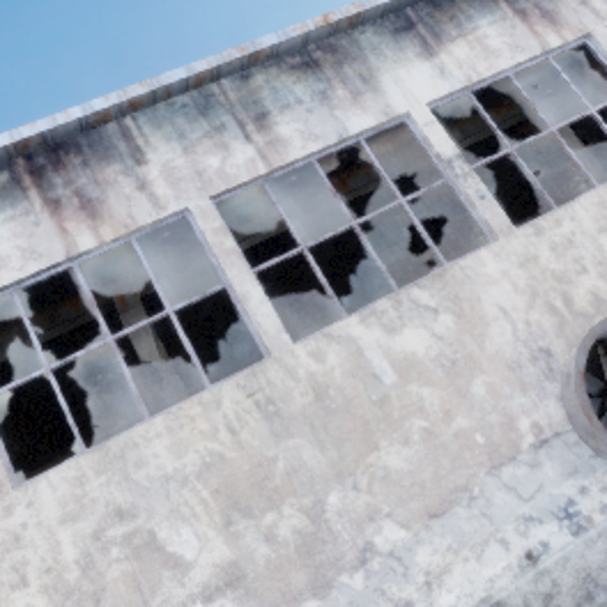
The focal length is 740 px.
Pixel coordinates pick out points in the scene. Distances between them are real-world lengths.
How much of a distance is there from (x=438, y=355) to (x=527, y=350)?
4.47ft

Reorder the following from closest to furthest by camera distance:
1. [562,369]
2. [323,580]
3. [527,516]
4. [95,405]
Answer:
[323,580]
[527,516]
[562,369]
[95,405]

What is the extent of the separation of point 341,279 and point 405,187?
6.41 m

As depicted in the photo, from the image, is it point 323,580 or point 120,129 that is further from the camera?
point 120,129

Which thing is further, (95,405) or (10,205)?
(95,405)

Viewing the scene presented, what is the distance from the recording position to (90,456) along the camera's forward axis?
9614 millimetres

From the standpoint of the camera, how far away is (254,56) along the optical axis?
11.8m

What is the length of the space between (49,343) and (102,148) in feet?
30.3

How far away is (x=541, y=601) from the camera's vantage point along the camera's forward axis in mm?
9887

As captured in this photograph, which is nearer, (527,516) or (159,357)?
(527,516)

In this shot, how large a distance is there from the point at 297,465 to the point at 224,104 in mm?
5776

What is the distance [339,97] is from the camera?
12.1 metres

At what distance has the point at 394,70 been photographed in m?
12.4

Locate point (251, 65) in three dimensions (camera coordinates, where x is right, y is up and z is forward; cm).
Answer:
(-89, 401, 1197)

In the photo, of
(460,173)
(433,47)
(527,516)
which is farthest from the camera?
(433,47)

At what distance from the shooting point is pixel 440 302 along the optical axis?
11.1 m

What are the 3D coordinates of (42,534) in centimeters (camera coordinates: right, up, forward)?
(-324, -281, 922)

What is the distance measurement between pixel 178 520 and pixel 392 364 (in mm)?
3589

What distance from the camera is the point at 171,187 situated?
11072mm

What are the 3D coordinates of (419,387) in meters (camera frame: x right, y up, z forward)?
(1.60, -1.13, 10.59)

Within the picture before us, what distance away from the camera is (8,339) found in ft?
42.1

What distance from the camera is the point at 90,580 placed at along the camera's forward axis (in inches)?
360

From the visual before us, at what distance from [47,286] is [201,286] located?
6.07 m
